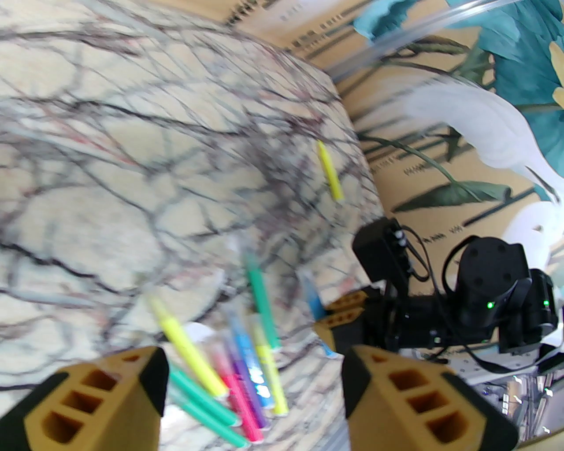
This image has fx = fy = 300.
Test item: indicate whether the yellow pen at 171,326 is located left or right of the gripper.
Left, as far as I can tell.

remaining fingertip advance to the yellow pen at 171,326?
Roughly 10.3 centimeters.

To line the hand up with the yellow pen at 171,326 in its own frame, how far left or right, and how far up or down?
It's 6.2 centimeters left and 10.4 centimeters down in the gripper's frame.

